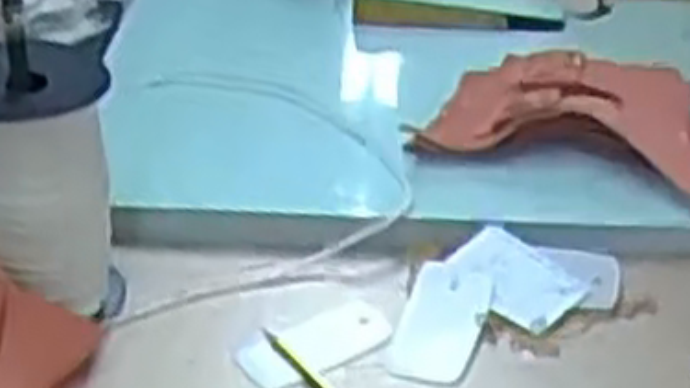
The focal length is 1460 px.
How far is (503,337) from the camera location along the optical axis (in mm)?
928

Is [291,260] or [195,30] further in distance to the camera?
[195,30]

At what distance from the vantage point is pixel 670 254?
99.8 centimetres

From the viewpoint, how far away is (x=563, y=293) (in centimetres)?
95.6

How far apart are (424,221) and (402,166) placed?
0.199 feet

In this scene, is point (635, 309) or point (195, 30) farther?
point (195, 30)

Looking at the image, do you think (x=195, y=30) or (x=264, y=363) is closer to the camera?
(x=264, y=363)

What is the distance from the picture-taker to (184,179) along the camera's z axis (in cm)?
119.2

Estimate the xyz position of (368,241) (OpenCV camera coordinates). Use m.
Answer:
(0.016, 0.033, 0.995)

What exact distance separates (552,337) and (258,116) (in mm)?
339

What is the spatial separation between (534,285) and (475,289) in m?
0.040

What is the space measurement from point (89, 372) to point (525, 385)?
271 millimetres

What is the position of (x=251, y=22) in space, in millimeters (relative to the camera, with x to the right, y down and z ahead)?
(-80, -146, 1263)

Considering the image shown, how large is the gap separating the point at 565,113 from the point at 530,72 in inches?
2.44

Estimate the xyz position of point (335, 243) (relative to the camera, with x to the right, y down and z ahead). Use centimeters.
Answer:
(-0.6, 3.4, 99.7)

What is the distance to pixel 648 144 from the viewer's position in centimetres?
107.0

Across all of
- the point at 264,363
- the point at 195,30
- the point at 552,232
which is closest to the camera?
the point at 264,363

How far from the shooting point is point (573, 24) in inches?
50.29

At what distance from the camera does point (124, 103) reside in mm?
1184

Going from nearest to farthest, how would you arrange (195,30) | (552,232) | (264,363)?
(264,363) < (552,232) < (195,30)

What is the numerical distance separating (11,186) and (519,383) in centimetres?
34.0

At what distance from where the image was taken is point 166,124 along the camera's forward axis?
1176mm

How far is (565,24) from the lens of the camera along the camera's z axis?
50.25 inches
